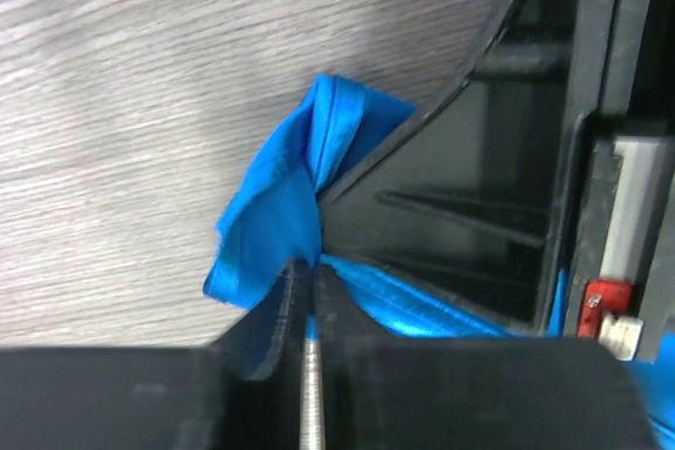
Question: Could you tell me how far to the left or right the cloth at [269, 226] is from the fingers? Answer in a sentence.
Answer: The arm's lateral step to align the jaws with the cloth at [269, 226] is 1.2 centimetres to the left.

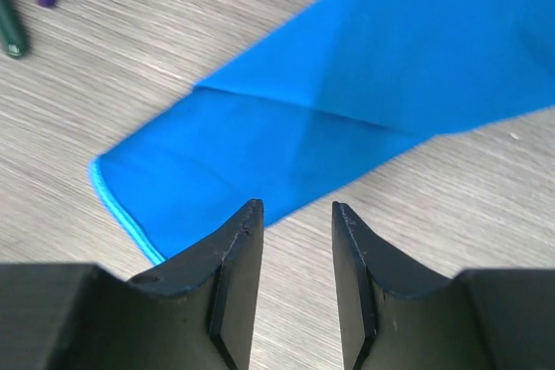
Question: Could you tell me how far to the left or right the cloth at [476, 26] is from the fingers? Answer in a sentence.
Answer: The arm's lateral step to align the jaws with the cloth at [476, 26] is 7.2 centimetres to the right.

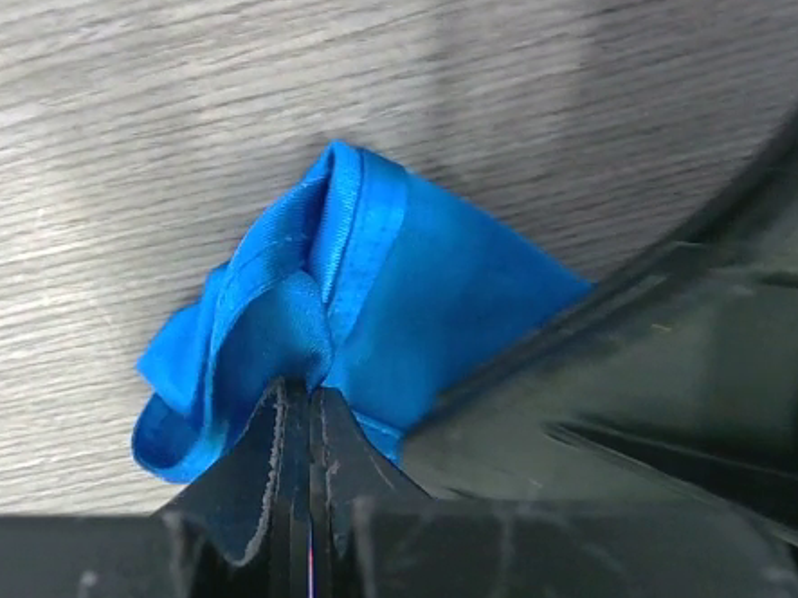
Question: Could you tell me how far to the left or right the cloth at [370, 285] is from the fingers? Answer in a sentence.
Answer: The arm's lateral step to align the jaws with the cloth at [370, 285] is 1.3 centimetres to the right.

